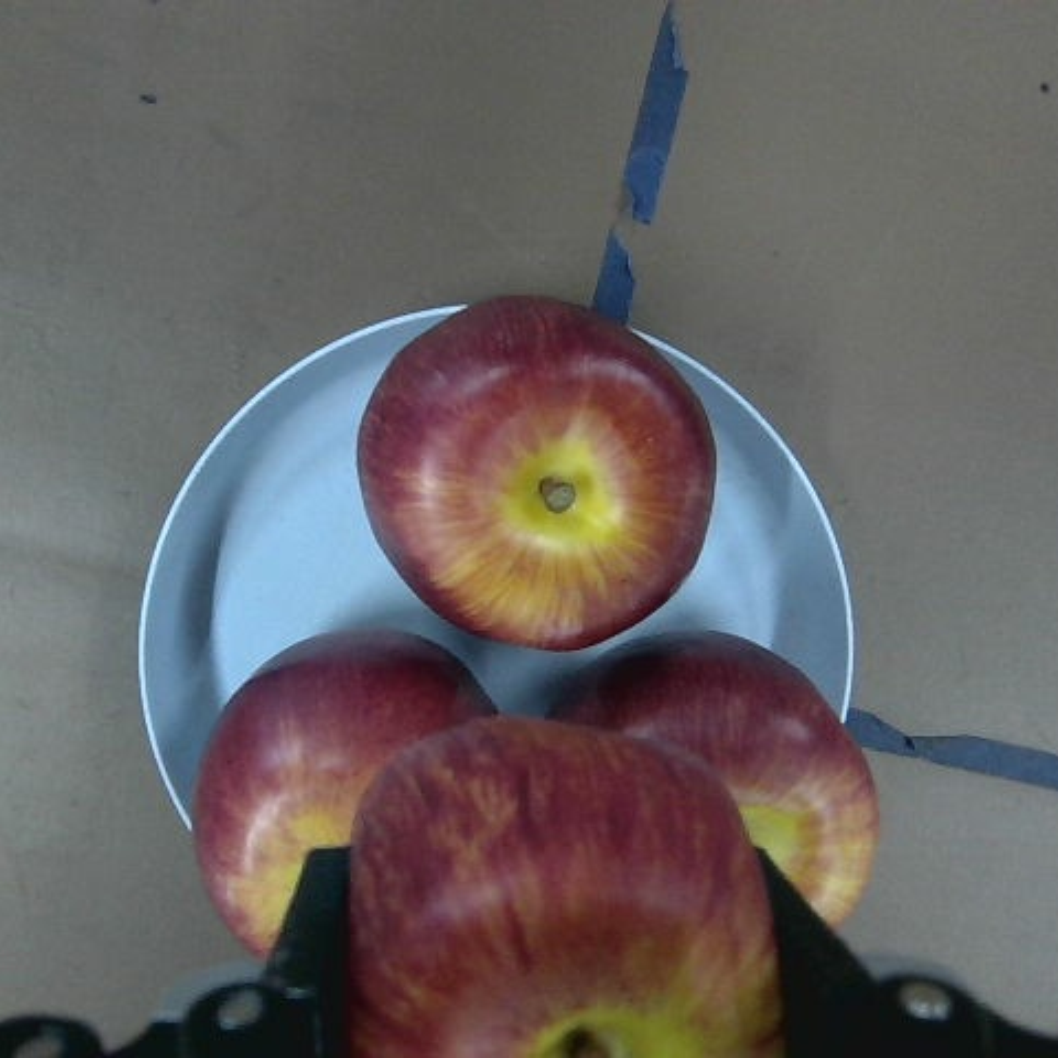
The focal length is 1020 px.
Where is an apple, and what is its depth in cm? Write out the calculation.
Location: (536, 450)
Opposite edges: (409, 344), (665, 600)
Size in the image = sqrt((665 - 409)**2 + (600 - 344)**2) = 362 px
Real size ~ 7.6 cm
Depth = focal length * real size / size in the image = 1020 * 7.6 / 362 = 21.4 cm
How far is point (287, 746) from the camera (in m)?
0.22
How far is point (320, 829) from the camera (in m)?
0.21
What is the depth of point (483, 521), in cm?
20.2
